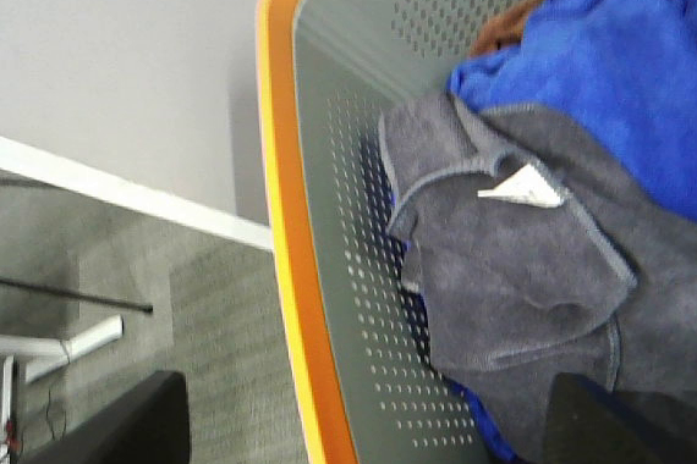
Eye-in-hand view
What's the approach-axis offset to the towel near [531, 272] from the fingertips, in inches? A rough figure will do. around 7 inches
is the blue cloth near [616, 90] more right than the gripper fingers yes
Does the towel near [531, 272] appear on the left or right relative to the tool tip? right
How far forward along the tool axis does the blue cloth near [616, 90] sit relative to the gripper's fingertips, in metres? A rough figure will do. around 0.25 metres
